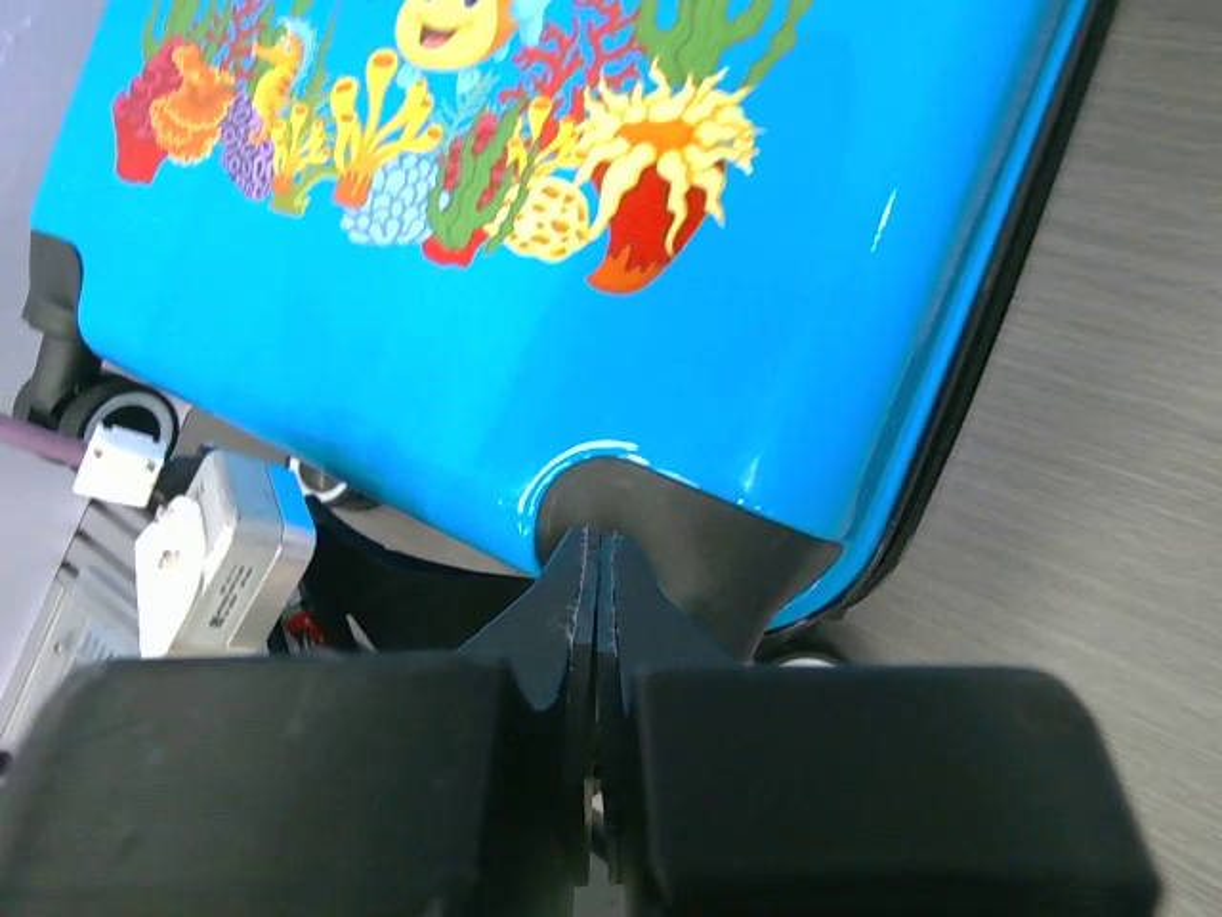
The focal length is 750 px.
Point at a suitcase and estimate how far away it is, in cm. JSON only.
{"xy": [652, 268], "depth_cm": 21.2}
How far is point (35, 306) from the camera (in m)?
0.341
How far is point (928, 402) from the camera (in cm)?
24.7
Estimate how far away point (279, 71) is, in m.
0.283
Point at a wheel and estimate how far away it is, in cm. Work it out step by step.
Location: (117, 402)
Endpoints: (69, 402), (178, 421)
Size in the image = √((178 - 69)² + (421 - 402)²) = 111 px
Real size ≈ 5.0 cm
Depth = focal length × real size / size in the image = 750 × 5.0 / 111 = 33.8 cm
